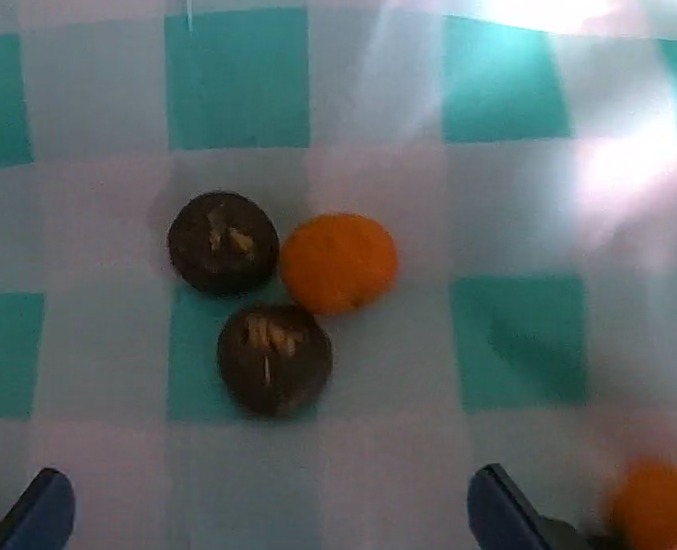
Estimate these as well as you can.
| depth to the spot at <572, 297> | 18.6 cm |
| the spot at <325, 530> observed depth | 15.6 cm |
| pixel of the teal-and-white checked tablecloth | <242, 81> |
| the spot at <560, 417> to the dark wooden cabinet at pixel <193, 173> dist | can't see any dark wooden cabinet |
